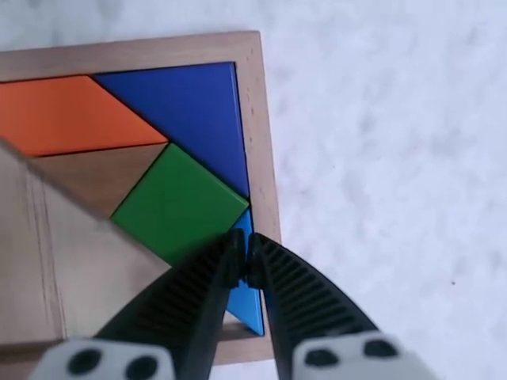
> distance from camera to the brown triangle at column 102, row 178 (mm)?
129 mm
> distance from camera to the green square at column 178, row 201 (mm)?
132 mm
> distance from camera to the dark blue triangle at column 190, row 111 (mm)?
128 mm
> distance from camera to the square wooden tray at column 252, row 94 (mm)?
130 mm
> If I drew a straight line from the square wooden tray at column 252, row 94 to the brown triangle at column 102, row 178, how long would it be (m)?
0.062 m
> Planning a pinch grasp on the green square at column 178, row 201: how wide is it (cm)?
3.3 cm
